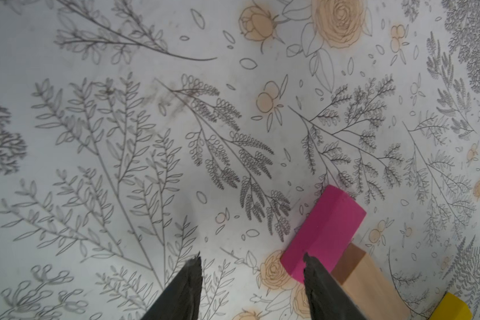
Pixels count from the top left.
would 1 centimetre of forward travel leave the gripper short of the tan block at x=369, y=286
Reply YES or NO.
YES
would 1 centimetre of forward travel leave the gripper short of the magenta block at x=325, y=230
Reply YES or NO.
YES
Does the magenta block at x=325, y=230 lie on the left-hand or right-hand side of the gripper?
I'm going with right.
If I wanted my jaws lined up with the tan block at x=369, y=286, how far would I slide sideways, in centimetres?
Probably 9.2 centimetres to the right.
